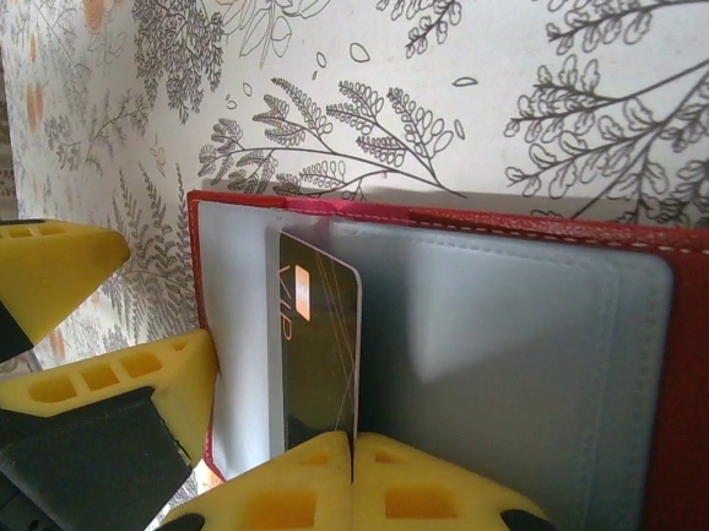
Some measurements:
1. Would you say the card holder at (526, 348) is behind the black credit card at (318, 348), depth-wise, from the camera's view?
No.
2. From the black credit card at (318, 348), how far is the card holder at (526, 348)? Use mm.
Approx. 48 millimeters.
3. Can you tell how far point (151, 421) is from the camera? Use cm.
Approx. 12.4 centimeters.
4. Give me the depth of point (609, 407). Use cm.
Approx. 6.5 centimeters.
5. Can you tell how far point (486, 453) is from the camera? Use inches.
Approx. 3.2 inches.
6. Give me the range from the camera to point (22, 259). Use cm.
Approx. 19.9 centimeters.
